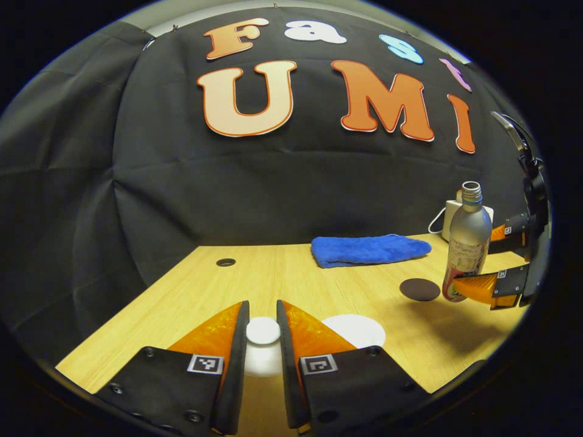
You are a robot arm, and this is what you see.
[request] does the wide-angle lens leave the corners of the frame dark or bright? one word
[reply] Dark
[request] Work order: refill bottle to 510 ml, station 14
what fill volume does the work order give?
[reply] 510 ml
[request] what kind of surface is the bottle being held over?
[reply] It's a light wood-grain tabletop.
[request] How much distance separates the camera from the spot located at x=263, y=330?
[reply] 3.9 inches from the camera.
[request] distance from camera to the folded blue towel located at x=370, y=249?
[reply] It's about 20.1 inches away.
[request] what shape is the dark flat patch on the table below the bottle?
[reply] It's a round disc that looks oval from this angle.
[request] distance from the bench located at x=294, y=285 to the folded blue towel located at x=370, y=249?
[reply] Around 9.9 inches, point to point.
